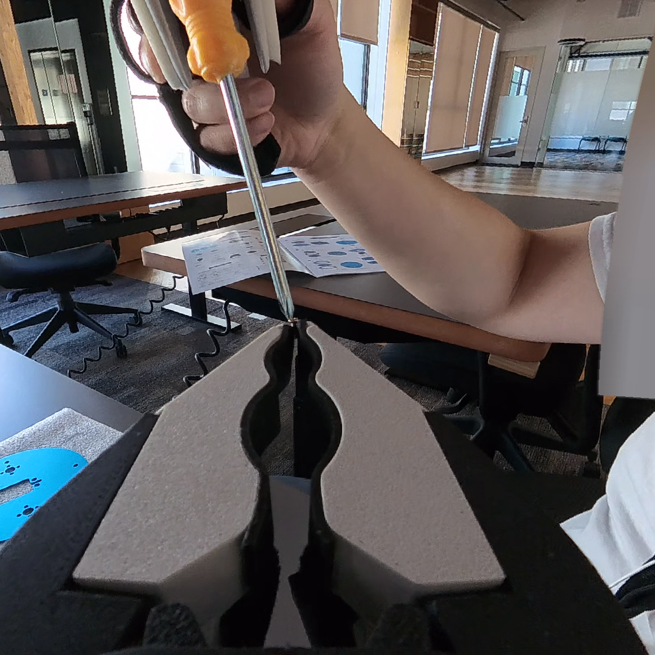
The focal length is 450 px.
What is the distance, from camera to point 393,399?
0.100 metres

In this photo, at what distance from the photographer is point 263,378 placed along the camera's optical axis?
10.6 centimetres

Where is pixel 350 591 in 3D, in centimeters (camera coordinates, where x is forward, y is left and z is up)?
(6.9, -0.3, -4.2)

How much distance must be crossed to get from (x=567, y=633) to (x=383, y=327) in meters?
0.648

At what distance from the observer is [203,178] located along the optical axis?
216.8 cm

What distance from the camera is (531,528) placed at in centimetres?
7.1

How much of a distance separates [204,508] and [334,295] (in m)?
0.624

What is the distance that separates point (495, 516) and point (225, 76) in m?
0.137

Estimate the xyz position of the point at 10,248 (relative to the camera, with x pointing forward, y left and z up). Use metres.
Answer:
(1.435, 1.031, 0.250)

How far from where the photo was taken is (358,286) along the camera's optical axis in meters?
0.732

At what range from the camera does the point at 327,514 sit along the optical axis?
0.072 meters

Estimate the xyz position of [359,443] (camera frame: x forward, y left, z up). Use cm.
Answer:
(8.7, -0.6, -2.3)

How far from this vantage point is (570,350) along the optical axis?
3.765 feet

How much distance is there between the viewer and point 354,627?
28.6 cm

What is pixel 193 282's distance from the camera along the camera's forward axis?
0.744 metres
